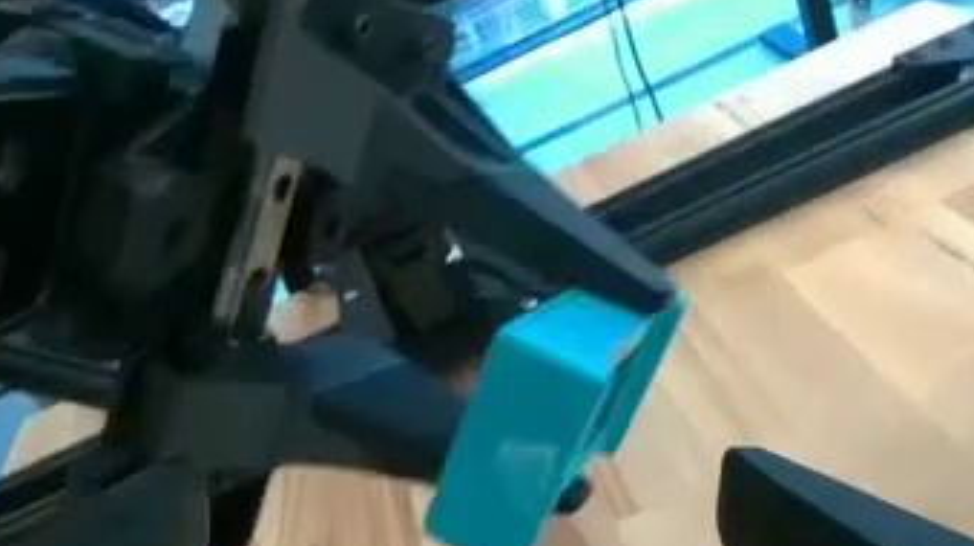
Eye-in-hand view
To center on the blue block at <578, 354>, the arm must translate right.
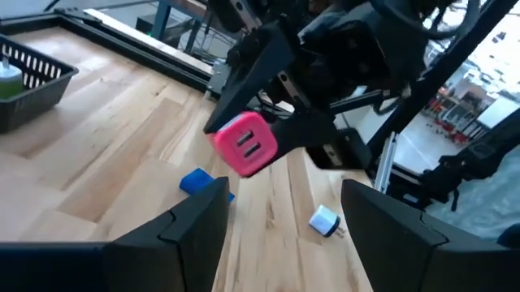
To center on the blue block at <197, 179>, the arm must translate left.
